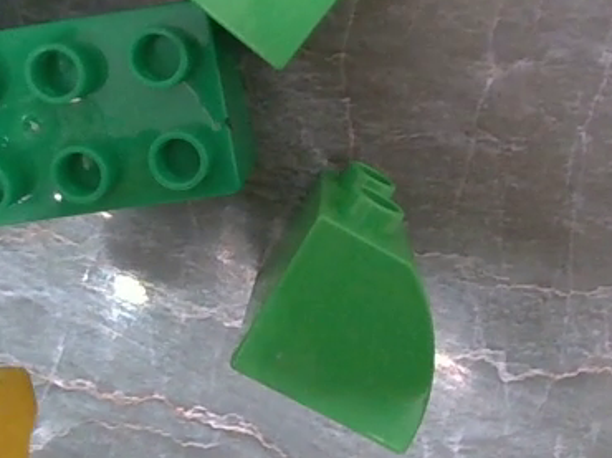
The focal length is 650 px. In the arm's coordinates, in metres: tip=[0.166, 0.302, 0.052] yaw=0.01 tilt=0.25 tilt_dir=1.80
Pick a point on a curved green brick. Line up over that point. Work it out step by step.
Curved green brick: at (344, 314)
Where the gripper would land: (335, 382)
Gap right in the image ≈ 0.002 m
Gap up in the image ≈ 0.011 m
Image right, in the arm's axes = (cos(yaw), sin(yaw)) = (cos(0.01), sin(0.01)) = (1.000, 0.010)
Image up, in the arm's axes = (-sin(yaw), cos(yaw)) = (-0.010, 1.000)
Move = gap right × image right + gap up × image up = 0.002 × (1.000, 0.010) + 0.011 × (-0.010, 1.000) = (0.002, 0.011) m
Target = tip + move = (0.166, 0.302) + (0.002, 0.011) = (0.168, 0.313) m
Distance to move = √(0.002² + 0.011²) = 0.011 m
Lined up before moving (within 0.02 m)? 0.011 < 0.02, so yes
